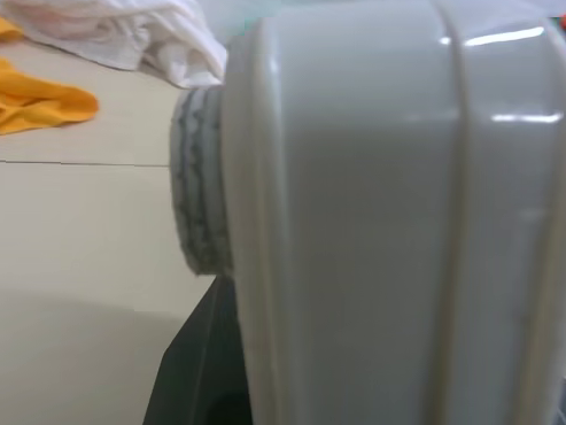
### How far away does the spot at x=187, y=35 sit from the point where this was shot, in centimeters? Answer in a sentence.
The spot at x=187, y=35 has a depth from the camera of 57.3 cm.

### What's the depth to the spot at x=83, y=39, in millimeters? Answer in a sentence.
The spot at x=83, y=39 lies at roughly 529 mm from the camera.

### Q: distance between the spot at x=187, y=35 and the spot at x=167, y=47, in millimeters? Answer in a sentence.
The Euclidean distance from the spot at x=187, y=35 to the spot at x=167, y=47 measures 32 mm.

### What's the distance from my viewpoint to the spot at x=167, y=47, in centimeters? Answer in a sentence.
From the lens, the spot at x=167, y=47 is about 58.2 cm away.

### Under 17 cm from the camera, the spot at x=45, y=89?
no

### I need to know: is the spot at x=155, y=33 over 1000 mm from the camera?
no

